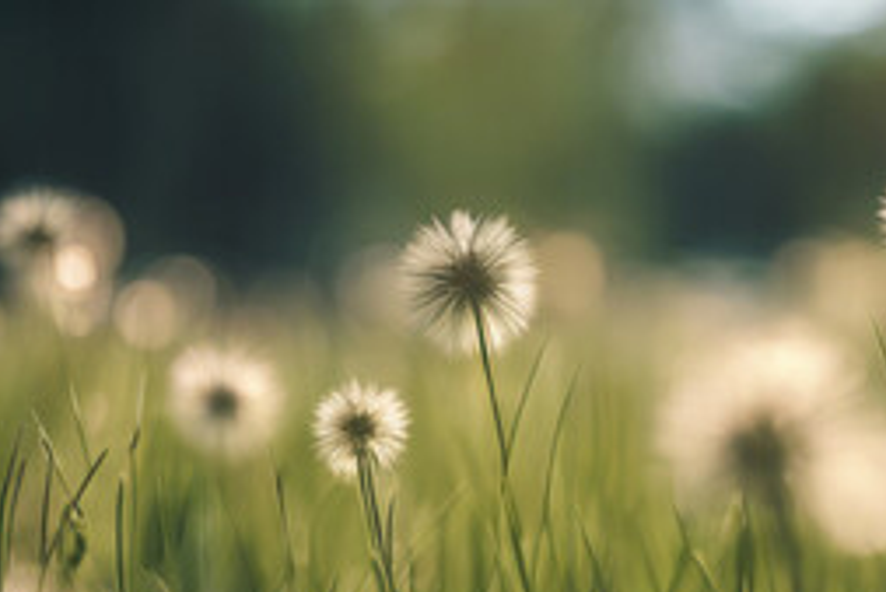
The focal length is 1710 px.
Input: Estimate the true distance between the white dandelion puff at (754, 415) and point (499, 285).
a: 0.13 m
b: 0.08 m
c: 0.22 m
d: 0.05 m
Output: a
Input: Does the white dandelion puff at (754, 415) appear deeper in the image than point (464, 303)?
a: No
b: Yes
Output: a
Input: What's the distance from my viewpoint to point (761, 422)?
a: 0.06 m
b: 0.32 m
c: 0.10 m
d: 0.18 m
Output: b
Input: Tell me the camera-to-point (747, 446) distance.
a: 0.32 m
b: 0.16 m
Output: a
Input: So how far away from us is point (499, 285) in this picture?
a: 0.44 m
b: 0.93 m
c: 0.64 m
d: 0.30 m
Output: a
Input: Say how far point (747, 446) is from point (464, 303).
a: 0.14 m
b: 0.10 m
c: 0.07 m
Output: a
